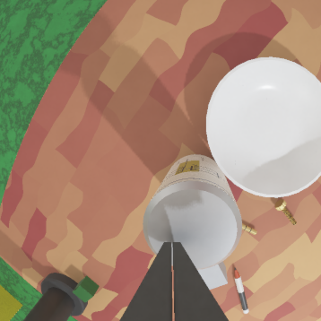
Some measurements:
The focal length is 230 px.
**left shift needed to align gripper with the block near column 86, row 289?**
Yes

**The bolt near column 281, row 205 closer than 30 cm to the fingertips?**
Yes

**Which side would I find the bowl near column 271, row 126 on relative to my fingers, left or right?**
Right

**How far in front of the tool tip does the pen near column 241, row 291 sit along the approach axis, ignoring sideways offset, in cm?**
4.7 cm

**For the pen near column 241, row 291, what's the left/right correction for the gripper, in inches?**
3.9 in right

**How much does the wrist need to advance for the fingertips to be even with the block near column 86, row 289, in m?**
0.059 m

